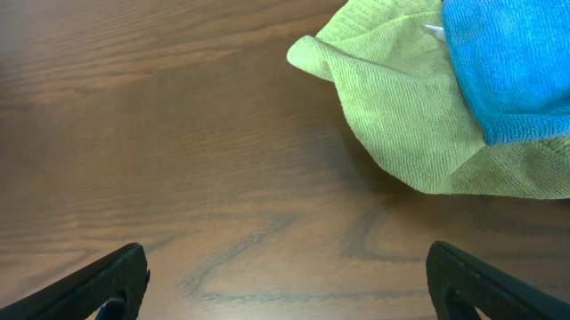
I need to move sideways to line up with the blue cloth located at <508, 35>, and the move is 152 millimeters to the right.
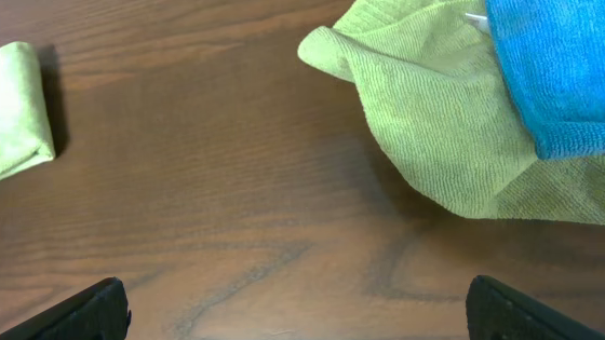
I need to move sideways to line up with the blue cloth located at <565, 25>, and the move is 153 millimeters to the right.
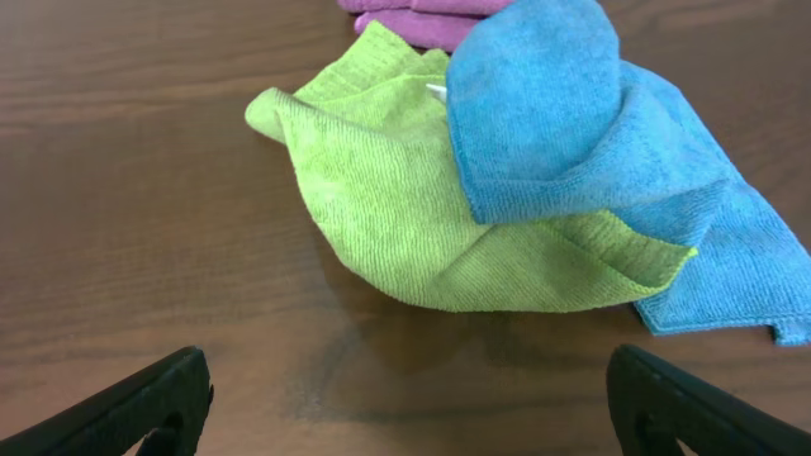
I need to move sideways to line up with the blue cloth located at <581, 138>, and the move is 84 millimeters to the right.
